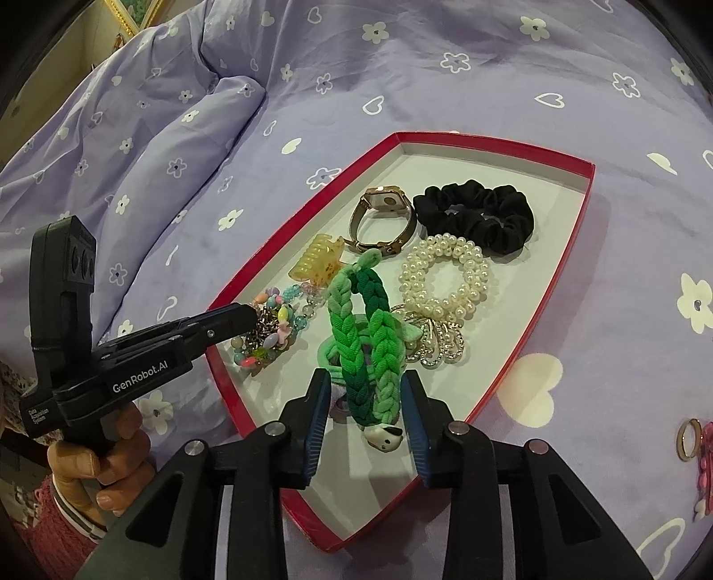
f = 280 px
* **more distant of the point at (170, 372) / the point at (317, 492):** The point at (317, 492).
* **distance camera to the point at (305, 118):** 38.6 cm.
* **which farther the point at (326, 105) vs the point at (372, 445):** The point at (326, 105).
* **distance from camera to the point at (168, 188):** 41.6 cm.
